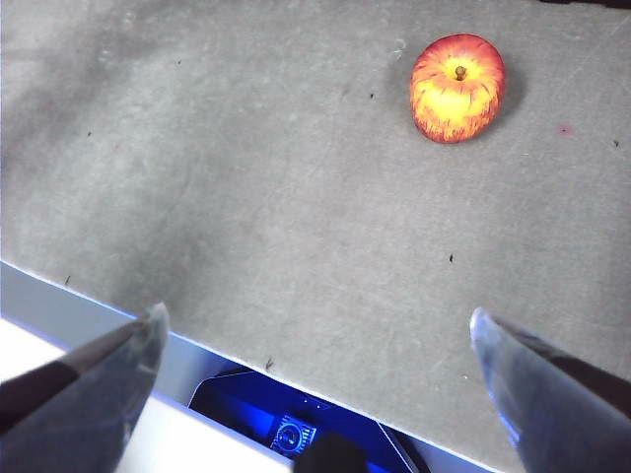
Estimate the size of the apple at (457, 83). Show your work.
True size ≈ 7.7 cm
Endpoints: (457, 33), (457, 142)
Size in pixels = 142 - 33 = 109 px
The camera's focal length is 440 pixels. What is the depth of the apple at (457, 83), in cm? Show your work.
Depth = focal length × true size / size in pixels = 440 × 7.7 / 109 = 31.1 cm
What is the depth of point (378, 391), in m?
0.321
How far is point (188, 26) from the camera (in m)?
0.483
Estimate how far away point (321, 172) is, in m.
0.387
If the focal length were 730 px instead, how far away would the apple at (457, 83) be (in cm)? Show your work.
Depth = focal length × true size / size in pixels = 730 × 7.7 / 109 = 51.6 cm
